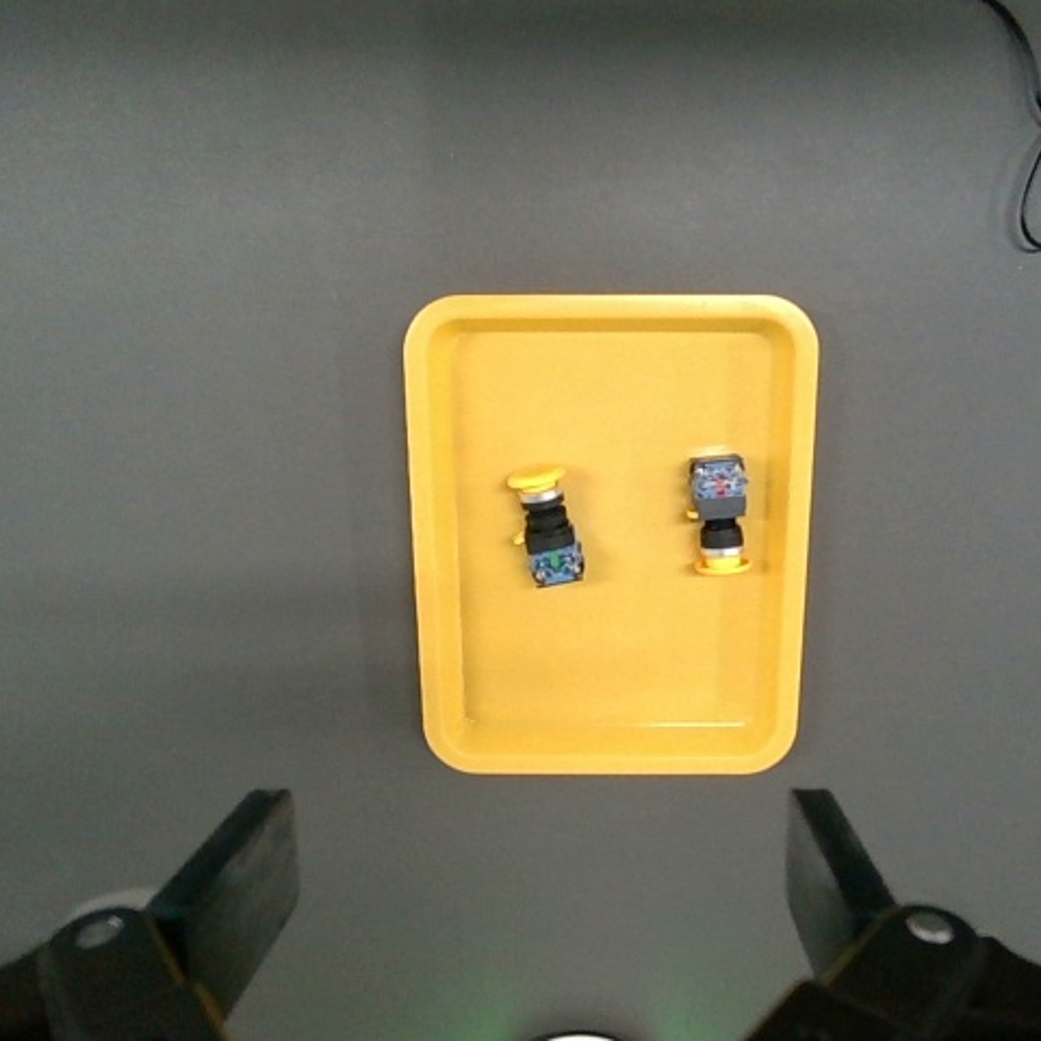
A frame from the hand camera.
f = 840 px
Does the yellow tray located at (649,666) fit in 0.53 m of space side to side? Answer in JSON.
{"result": true}

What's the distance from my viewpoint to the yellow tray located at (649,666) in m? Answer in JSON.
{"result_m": 0.611}

